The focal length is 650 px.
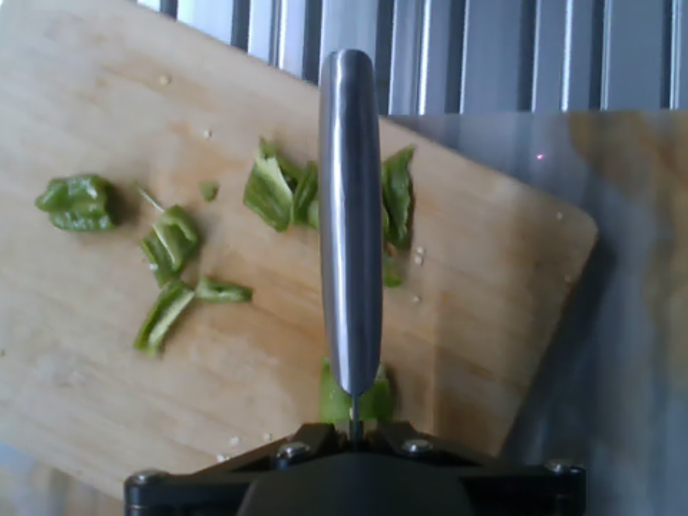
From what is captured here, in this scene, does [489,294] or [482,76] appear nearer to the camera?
[489,294]

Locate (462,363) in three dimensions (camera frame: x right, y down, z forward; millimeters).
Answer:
(61, 55, 334)

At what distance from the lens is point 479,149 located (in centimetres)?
35.5

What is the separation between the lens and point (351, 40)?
36.0 centimetres

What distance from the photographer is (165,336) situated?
33.7cm

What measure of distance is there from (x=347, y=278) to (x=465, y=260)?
7.60 inches

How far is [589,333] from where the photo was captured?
35.1 cm

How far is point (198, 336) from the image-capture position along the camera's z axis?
1.108 ft

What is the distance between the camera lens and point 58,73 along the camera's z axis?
34.4 cm

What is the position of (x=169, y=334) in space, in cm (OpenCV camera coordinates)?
(-9.0, 3.9, 33.8)

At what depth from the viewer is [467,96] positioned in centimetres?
35.8

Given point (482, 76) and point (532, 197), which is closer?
point (532, 197)

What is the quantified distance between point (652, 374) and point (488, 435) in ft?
0.33

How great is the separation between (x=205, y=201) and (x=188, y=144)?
0.03 m

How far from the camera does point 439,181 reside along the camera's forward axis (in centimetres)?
33.7

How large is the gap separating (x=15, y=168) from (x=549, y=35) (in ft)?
0.97

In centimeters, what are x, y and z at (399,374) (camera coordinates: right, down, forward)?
(2.9, 6.1, 33.5)

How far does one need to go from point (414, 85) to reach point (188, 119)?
0.408 ft

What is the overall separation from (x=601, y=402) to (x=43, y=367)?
0.29 m

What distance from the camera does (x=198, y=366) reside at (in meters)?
0.34
